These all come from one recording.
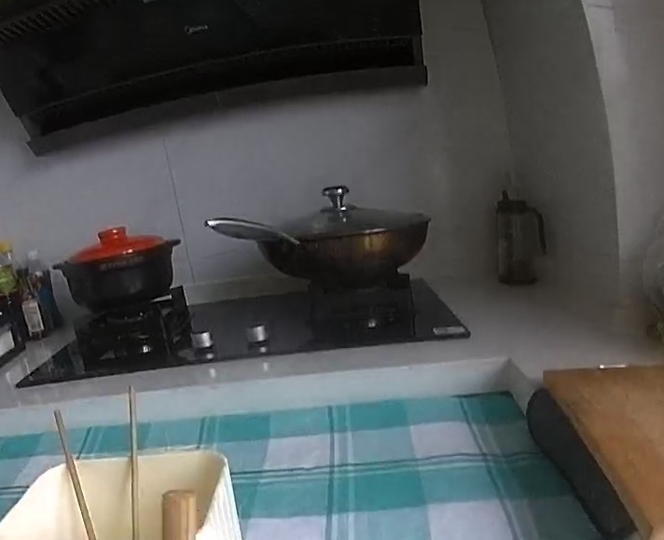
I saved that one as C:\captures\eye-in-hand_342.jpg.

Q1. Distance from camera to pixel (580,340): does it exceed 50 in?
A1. No

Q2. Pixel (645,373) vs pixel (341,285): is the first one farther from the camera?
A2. No

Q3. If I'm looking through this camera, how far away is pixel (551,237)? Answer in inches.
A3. Looks like 44.1 in.

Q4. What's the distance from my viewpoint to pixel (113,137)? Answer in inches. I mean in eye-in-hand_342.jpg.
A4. That's 50.3 in.

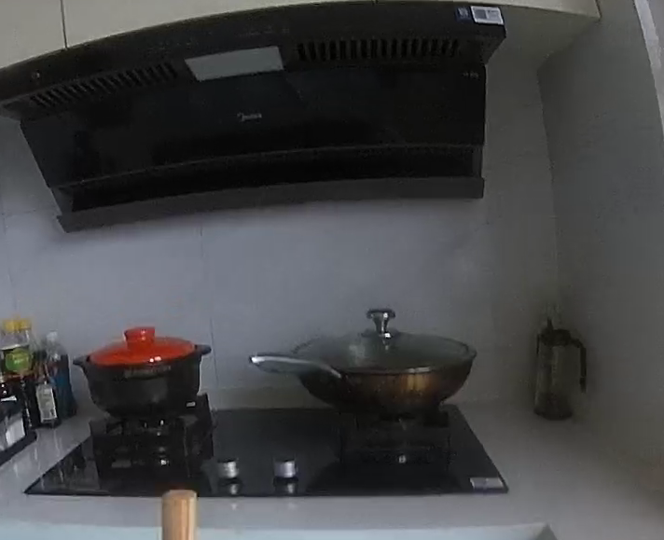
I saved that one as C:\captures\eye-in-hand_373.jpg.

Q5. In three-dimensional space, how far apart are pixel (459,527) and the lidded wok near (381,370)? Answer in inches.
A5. Estimated: 10.2 in.

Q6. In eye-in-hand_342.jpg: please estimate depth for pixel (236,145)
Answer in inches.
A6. 50.9 in.

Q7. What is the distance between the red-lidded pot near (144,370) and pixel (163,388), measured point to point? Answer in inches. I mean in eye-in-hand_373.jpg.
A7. Approximately 2.0 in.

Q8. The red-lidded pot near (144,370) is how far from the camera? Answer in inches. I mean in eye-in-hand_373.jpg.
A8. 35.8 in or so.

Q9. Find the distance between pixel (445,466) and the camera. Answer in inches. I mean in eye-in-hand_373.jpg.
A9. Estimated at 33.9 in.

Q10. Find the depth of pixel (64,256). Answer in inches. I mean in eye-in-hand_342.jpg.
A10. 51.7 in from the camera.

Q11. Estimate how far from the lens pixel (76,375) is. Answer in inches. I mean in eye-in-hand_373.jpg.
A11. Estimated at 48.6 in.

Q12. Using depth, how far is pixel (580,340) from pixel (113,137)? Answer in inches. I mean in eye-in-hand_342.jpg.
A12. 42.2 in

